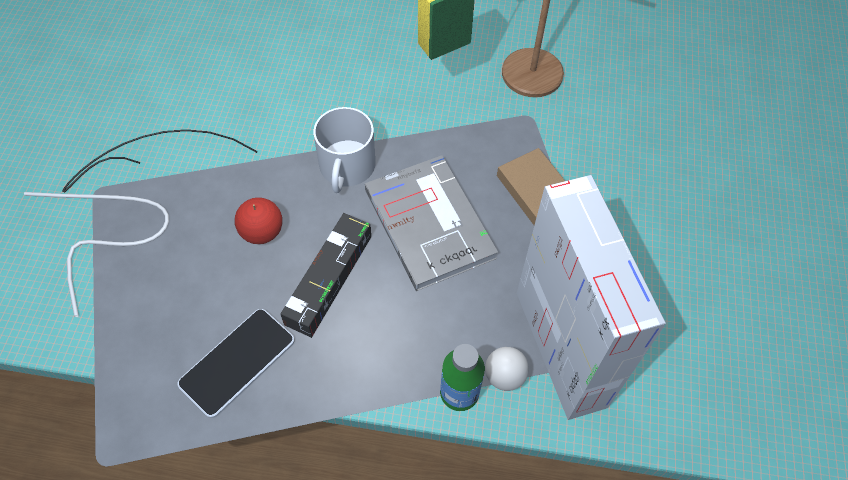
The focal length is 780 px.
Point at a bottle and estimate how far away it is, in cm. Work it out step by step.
Pixel: (462, 378)
Edges: (442, 375), (482, 379)
Span in the image = sqrt((482 - 442)**2 + (379 - 375)**2) = 40 px
Actual span ~ 4.8 cm
Distance from the camera = focal length * actual span / span in the image = 780 * 4.8 / 40 = 93.6 cm
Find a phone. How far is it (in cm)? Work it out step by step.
Pixel: (235, 363)
Edges: (193, 402), (278, 322)
Span in the image = sqrt((278 - 193)**2 + (402 - 322)**2) = 117 px
Actual span ~ 14.9 cm
Distance from the camera = focal length * actual span / span in the image = 780 * 14.9 / 117 = 99.3 cm
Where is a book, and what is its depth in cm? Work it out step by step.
Pixel: (430, 222)
Edges: (391, 240), (468, 202)
Span in the image = sqrt((468 - 391)**2 + (240 - 202)**2) = 86 px
Actual span ~ 13.0 cm
Distance from the camera = focal length * actual span / span in the image = 780 * 13.0 / 86 = 117.9 cm
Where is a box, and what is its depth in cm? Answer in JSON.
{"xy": [528, 180], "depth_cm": 116.6}
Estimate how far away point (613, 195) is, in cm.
118.5
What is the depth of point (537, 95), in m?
1.27
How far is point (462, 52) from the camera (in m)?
1.33
